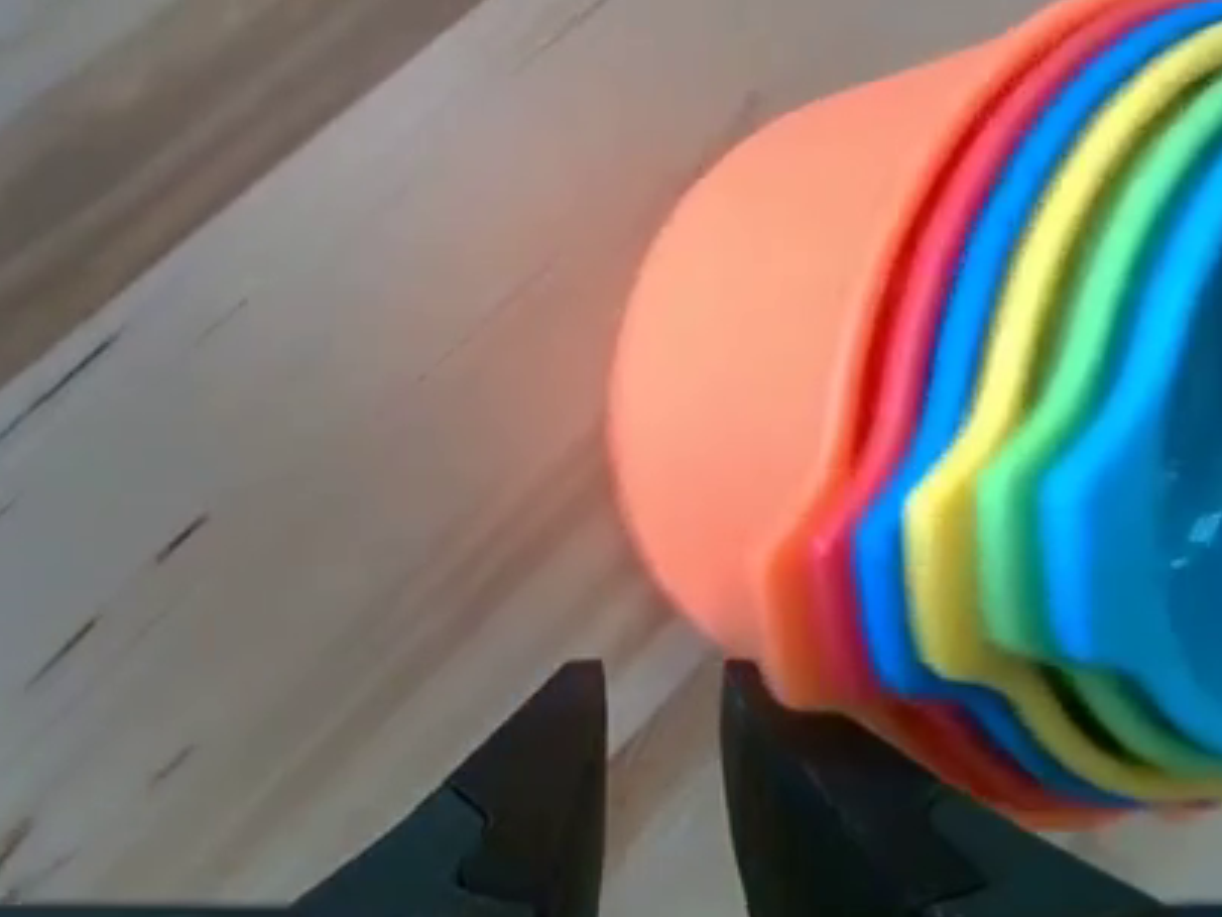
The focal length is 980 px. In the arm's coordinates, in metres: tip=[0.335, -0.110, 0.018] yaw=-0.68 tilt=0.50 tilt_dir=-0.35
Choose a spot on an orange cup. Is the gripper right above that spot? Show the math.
Orange cup: pixel (742, 376)
Where the gripper would land: (561, 640)
Gap right in the image ≈ 0.003 m
Gap up in the image ≈ 0.036 m
Image right, in the arm's axes = (cos(yaw), sin(yaw)) = (cos(-0.68), sin(-0.68)) = (0.778, -0.629)
Image up, in the arm's axes = (-sin(yaw), cos(yaw)) = (0.629, 0.778)
Move = gap right × image right + gap up × image up = 0.003 × (0.778, -0.629) + 0.036 × (0.629, 0.778) = (0.025, 0.026) m
New position = tip + move = (0.335, -0.110) + (0.025, 0.026) = (0.360, -0.084) m
Distance to move = √(0.025² + 0.026²) = 0.036 m
Lined up (within 0.02 m)? 0.036 ≥ 0.02, so no
